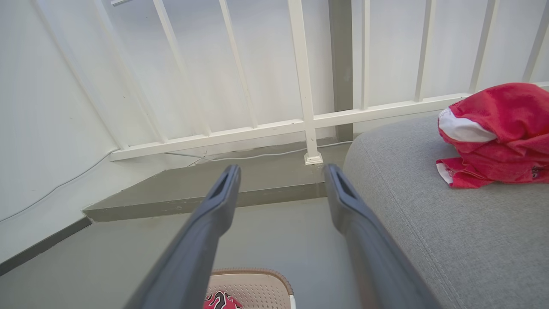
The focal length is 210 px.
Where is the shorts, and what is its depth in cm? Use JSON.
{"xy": [497, 133], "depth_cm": 22.0}
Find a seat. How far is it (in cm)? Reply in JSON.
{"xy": [450, 231], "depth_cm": 23.1}
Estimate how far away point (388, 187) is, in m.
0.33
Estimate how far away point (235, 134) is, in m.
0.81
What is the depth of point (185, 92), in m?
0.96
